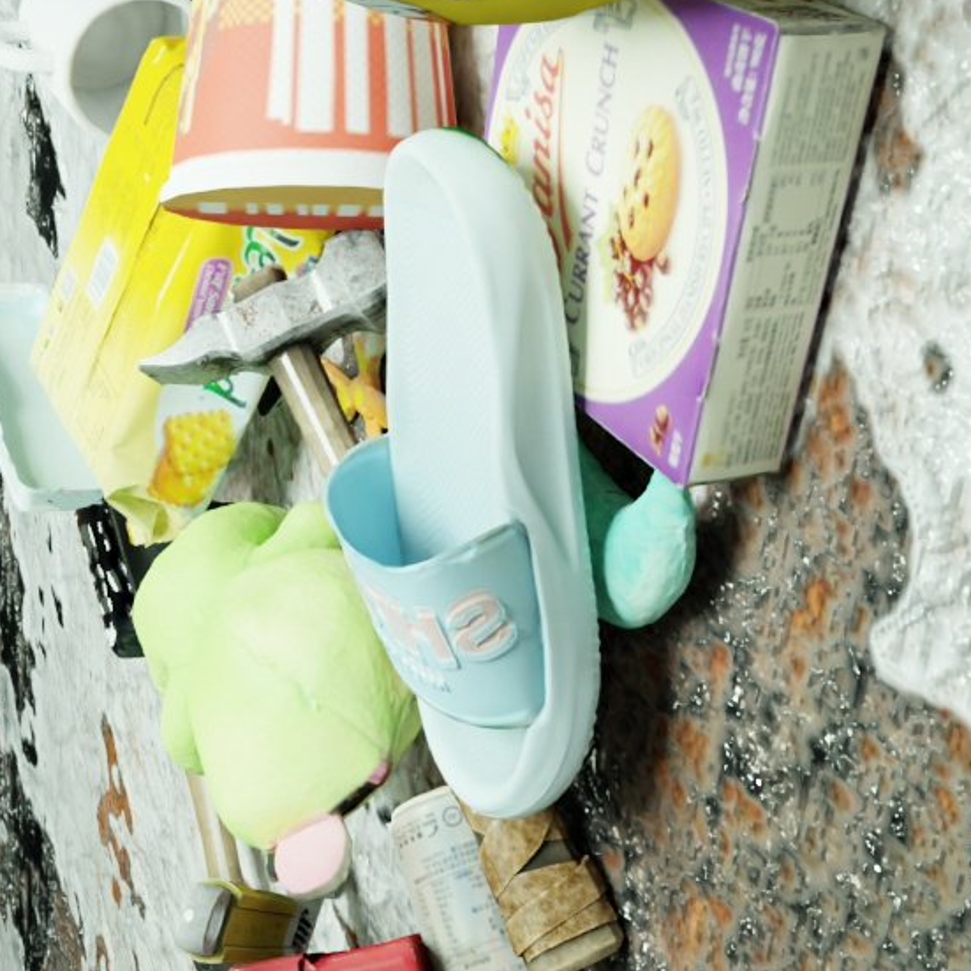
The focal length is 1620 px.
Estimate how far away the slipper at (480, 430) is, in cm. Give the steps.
Opposite edges: (414, 132), (493, 818)
Physical size parallel to the image plane ≈ 24.0 cm
Size in pixels = √((493 − 414)² + (818 − 132)²) = 691 px
Depth = focal length × physical size ÷ size in pixels = 1620 × 24.0 ÷ 691 = 56.3 cm
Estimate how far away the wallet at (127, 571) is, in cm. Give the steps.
Opposite edges: (100, 502), (140, 657)
Physical size parallel to the image plane ≈ 8.7 cm
Size in pixels = √((140 − 100)² + (657 − 502)²) = 160 px
Depth = focal length × physical size ÷ size in pixels = 1620 × 8.7 ÷ 160 = 88.1 cm
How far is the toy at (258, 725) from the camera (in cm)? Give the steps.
Opposite edges: (180, 533), (344, 879)
Physical size parallel to the image plane ≈ 17.8 cm
Size in pixels = √((344 − 180)² + (879 − 533)²) = 383 px
Depth = focal length × physical size ÷ size in pixels = 1620 × 17.8 ÷ 383 = 75.3 cm
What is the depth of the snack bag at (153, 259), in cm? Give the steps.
Opposite edges: (160, 37), (134, 542)
Physical size parallel to the image plane ≈ 25.9 cm
Size in pixels = √((160 − 134)² + (542 − 37)²) = 506 px
Depth = focal length × physical size ÷ size in pixels = 1620 × 25.9 ÷ 506 = 82.9 cm
